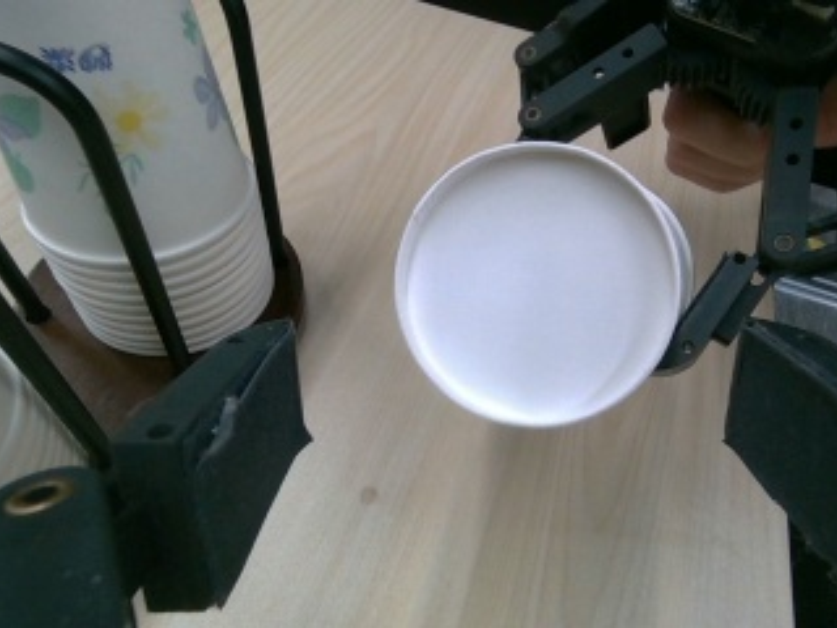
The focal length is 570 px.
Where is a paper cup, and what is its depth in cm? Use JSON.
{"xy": [542, 268], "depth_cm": 10.8}
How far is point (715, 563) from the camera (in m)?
0.20
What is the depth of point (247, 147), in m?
0.31
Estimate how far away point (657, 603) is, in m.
0.19
